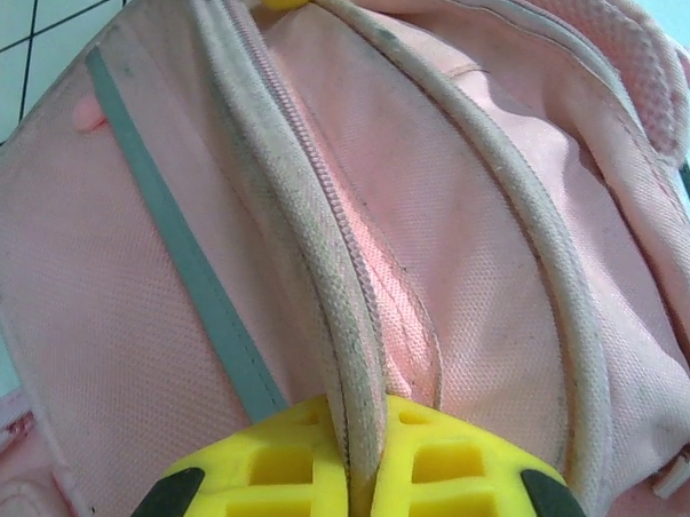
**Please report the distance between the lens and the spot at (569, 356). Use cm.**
10.3

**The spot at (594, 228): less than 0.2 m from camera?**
Yes

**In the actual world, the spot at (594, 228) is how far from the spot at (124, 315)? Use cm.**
14.5

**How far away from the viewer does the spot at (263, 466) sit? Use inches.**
2.8

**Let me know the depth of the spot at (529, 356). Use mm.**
107

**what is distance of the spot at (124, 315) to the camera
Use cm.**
14.2

